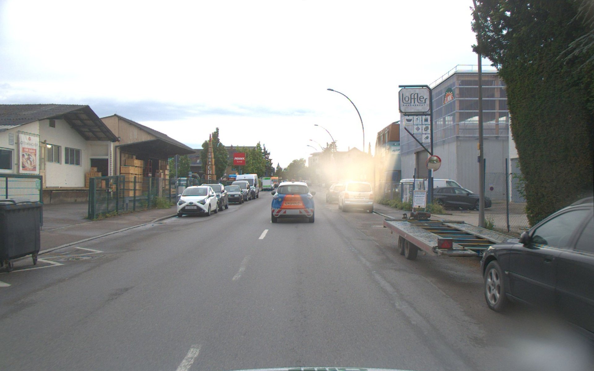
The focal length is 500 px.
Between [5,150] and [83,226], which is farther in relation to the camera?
[5,150]

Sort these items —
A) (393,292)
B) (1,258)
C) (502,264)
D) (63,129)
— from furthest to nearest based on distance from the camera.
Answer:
(63,129), (1,258), (393,292), (502,264)

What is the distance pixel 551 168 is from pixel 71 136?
36323 mm

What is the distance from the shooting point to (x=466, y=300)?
6.80 m

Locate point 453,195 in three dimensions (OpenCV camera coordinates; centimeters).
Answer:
(956, 79, 3148)

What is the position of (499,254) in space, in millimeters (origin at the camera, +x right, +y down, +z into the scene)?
(2471, 859, 6254)

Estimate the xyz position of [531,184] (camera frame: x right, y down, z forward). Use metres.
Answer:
(6.09, 0.04, 13.28)

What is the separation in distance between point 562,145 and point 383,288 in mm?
6477

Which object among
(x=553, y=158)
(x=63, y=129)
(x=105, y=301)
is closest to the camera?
(x=105, y=301)

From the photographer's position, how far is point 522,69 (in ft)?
41.2

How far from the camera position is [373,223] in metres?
19.4

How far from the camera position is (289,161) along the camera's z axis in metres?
18.9

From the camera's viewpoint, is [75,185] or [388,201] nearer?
[388,201]

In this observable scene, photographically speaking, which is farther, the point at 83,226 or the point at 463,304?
the point at 83,226

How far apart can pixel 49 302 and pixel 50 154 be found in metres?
32.9

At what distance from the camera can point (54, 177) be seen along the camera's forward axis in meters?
36.3

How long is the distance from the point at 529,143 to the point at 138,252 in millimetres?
10090

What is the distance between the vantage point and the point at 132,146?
50.6 metres

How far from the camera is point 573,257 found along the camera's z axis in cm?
453

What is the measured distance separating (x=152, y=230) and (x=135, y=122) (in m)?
36.7

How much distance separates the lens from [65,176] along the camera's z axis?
1495 inches

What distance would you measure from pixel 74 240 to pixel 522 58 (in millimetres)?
12958

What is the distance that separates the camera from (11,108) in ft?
114
